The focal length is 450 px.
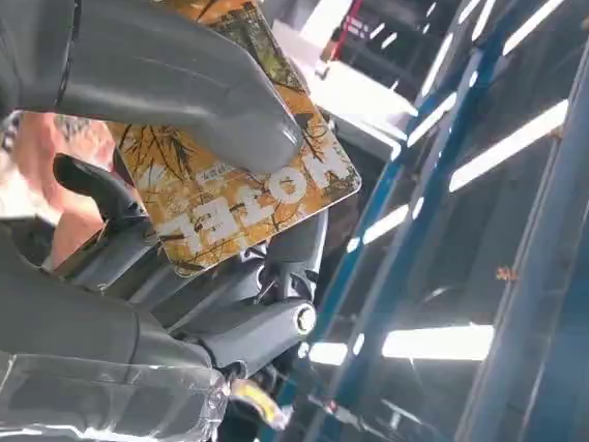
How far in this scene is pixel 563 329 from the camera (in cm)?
210.6

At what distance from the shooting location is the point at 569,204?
101.84 inches

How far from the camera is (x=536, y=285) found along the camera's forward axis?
2.44 m

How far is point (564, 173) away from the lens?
2.63 metres

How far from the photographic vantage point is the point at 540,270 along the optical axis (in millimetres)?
2467

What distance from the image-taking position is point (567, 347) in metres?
2.09

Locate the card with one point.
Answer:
(249, 196)
